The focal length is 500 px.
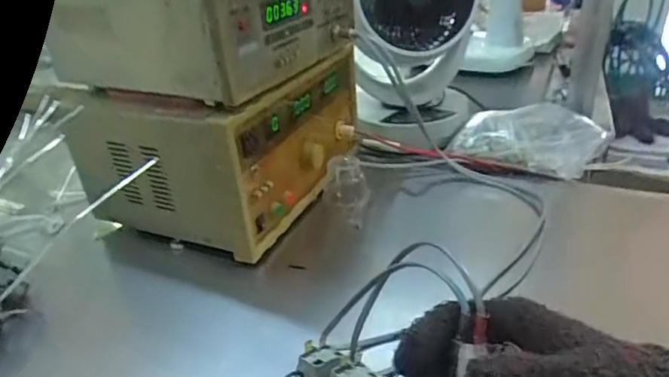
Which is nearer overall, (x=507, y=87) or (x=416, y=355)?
(x=416, y=355)

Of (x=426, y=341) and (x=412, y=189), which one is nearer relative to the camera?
(x=426, y=341)

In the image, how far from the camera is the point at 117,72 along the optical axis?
20.74 inches

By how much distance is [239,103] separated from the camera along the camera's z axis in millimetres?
478

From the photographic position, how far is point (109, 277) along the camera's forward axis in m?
0.539

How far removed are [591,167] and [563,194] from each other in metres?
0.183

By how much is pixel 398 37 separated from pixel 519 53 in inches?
18.86

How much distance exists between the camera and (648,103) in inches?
41.44

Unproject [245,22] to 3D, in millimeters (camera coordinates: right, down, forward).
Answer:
(-84, -155, 464)

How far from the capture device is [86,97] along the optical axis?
548 millimetres

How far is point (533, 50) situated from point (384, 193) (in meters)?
0.800

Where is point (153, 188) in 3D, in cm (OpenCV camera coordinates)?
(-20.6, 0.0, 56.3)

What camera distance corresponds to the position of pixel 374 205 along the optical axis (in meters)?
0.667

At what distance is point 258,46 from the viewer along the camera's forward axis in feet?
1.573

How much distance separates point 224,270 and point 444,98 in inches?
18.14

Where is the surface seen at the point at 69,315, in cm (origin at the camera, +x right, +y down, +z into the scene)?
(-27.3, 13.1, 51.1)

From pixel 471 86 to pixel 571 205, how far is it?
0.498m

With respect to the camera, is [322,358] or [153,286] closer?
[322,358]

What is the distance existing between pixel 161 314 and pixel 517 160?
1.666 ft

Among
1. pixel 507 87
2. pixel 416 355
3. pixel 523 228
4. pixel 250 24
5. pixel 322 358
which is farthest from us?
pixel 507 87

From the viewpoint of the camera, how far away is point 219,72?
0.460 metres

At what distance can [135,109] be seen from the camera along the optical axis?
0.522m

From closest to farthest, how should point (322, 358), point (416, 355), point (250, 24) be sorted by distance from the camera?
point (416, 355)
point (322, 358)
point (250, 24)
